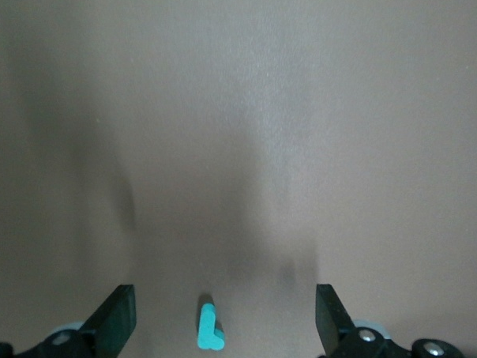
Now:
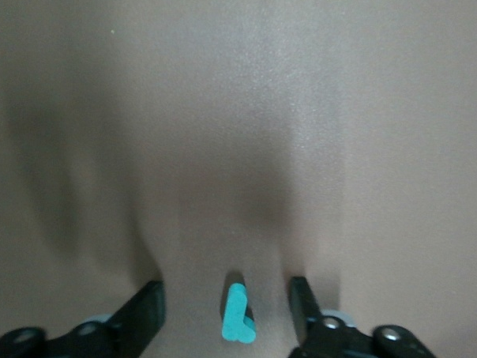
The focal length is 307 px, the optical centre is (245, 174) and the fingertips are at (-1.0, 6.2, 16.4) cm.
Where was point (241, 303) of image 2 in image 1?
[211, 319]
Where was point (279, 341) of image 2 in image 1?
[245, 346]
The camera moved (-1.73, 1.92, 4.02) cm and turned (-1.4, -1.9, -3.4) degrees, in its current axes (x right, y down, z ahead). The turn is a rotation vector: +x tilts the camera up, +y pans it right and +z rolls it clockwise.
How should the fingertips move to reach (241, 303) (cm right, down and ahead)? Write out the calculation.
In image 1: (211, 319)
Lens distortion: small
Without the rotation = (211, 319) rotated by (1.4, 1.9, 3.4) degrees = (213, 308)
Shift in x = 213 − 241 = -28 px
Pixels from centre = 213 − 245 = -32 px
Depth = (focal length × move right − pixels from centre × move ahead) ÷ shift = (307 × (-1.73) − (-32) × 4.02) ÷ (-28) = (-531.11 − (-128.64)) ÷ (-28) = -402.47 ÷ (-28) = 14.4 cm
Right of the camera = (x − centre x) × depth ÷ focal length = (241 − 245) × 14.4 ÷ 307 = -0.2 cm
Down from the camera = (y − centre y) × depth ÷ focal length = (303 − 174) × 14.4 ÷ 307 = 6.1 cm
From the fingertips = (right, down, depth) − fingertips = (-0.2, 6.1, 14.4) − (-1.0, 6.2, 16.4) = (0.8, -0.1, -2.0) cm
Between the fingers? yes
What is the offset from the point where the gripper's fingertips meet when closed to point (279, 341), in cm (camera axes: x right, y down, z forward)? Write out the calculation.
In image 1: (245, 346)
Lens distortion: small
Without the rotation = (245, 346) rotated by (1.4, 1.9, 3.4) degrees = (245, 336)
Shift in x = 245 − 279 = -34 px
Pixels from centre = 245 − 245 = 0 px
Depth = (focal length × move right − pixels from centre × move ahead) ÷ shift = (307 × (-1.73) − 0 × 4.02) ÷ (-34) = (-531.11 − 0) ÷ (-34) = -531.11 ÷ (-34) = 15.6 cm
Right of the camera = (x − centre x) × depth ÷ focal length = (279 − 245) × 15.6 ÷ 307 = 1.7 cm
Down from the camera = (y − centre y) × depth ÷ focal length = (341 − 174) × 15.6 ÷ 307 = 8.5 cm
From the fingertips = (right, down, depth) − fingertips = (1.7, 8.5, 15.6) − (-1.0, 6.2, 16.4) = (2.7, 2.3, -0.8) cm
Between the fingers? no
